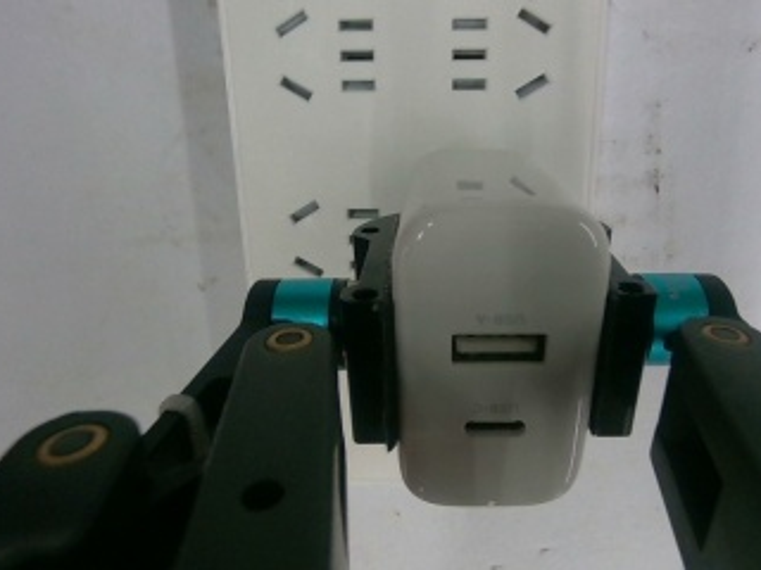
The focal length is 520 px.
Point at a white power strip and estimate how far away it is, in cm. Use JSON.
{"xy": [376, 81], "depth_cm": 11.7}
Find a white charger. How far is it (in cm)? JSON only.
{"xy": [502, 248], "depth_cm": 7.7}
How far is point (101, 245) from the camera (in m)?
0.157
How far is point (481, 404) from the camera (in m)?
0.087
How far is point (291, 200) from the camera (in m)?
0.124
